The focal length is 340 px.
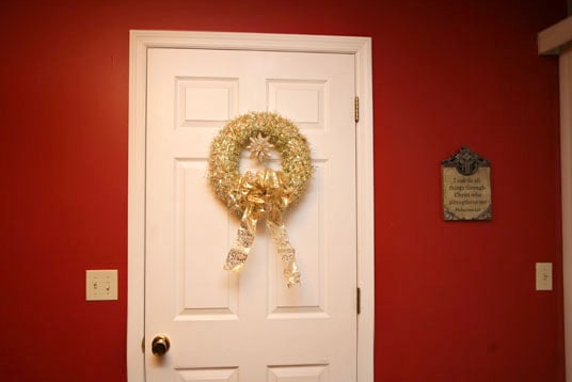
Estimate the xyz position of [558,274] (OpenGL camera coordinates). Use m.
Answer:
(1.13, -0.35, -1.40)

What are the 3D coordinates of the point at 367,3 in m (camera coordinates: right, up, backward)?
(0.33, 0.76, -1.40)

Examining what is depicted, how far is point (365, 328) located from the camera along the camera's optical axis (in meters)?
1.31

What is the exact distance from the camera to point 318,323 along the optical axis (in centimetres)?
131

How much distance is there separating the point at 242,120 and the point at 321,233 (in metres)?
0.54

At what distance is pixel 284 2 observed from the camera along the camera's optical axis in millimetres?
1368

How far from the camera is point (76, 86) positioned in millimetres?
1289

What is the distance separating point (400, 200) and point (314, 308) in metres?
0.56

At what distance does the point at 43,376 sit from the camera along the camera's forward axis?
1222 mm

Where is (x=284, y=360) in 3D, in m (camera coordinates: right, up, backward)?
(-0.01, -0.66, -1.29)

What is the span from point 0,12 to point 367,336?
188cm

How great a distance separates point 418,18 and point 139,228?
1.40 metres

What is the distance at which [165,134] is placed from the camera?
130 cm

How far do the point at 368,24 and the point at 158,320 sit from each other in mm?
1441

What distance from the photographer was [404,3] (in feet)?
4.62

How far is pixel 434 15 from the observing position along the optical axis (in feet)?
4.65

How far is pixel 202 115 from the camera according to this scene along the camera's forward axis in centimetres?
132

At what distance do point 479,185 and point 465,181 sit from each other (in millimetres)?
60
